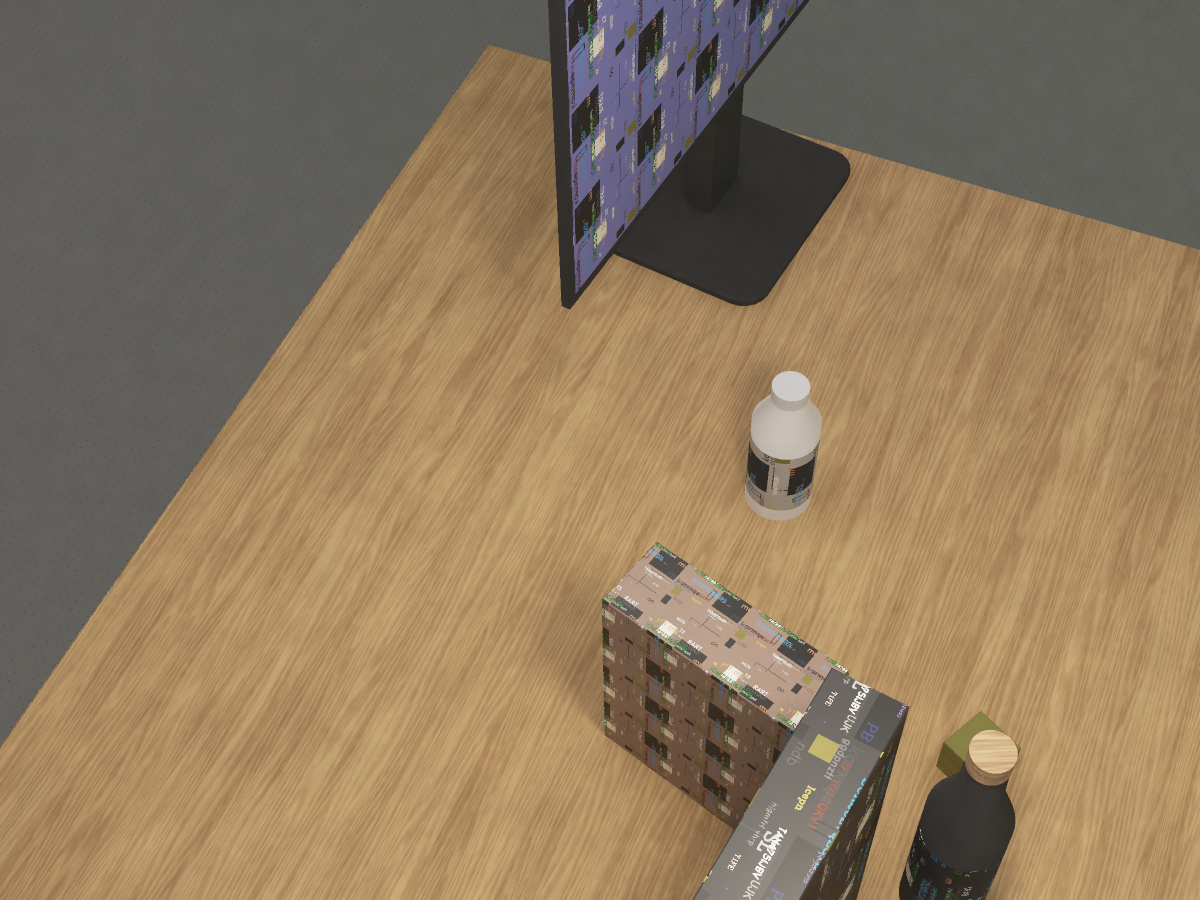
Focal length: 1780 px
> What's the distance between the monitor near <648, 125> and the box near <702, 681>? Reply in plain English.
The distance is about 47 cm.
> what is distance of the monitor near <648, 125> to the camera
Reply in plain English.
That's 141 cm.
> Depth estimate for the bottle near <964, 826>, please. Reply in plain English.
Maybe 115 cm.
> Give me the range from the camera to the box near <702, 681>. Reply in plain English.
119 cm, roughly.
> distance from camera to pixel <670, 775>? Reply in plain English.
The depth is 134 cm.
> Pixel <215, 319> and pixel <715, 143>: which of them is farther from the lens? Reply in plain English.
Looks like pixel <215, 319>.
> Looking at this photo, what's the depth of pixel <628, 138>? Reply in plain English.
It's roughly 139 cm from the lens.
